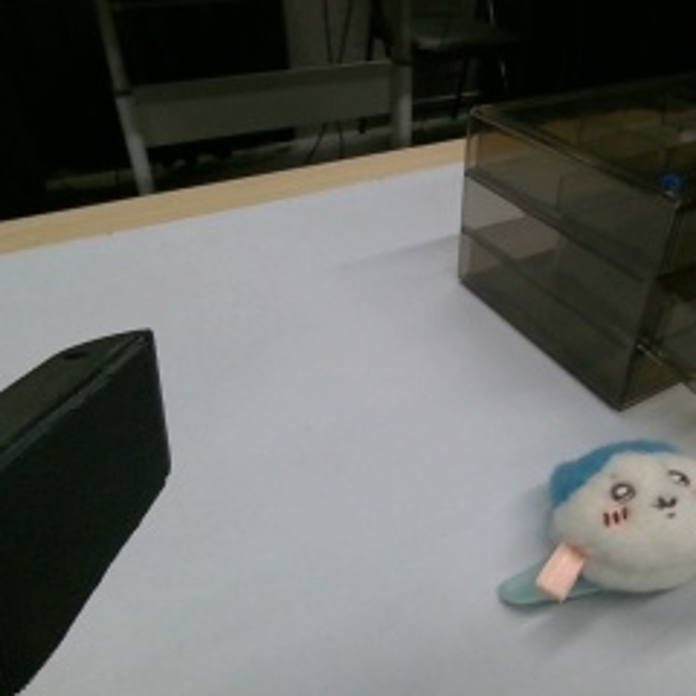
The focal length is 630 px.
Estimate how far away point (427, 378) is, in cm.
30.8
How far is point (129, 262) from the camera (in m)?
0.39
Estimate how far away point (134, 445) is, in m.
0.08
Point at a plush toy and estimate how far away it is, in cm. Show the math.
Location: (633, 520)
Edge pixels: (605, 445), (620, 589)
Size in the image = √((620 - 605)² + (589 - 445)²) = 145 px
Physical size ≈ 5.0 cm
Distance from the camera = focal length × physical size / size in the image = 630 × 5.0 / 145 = 21.7 cm
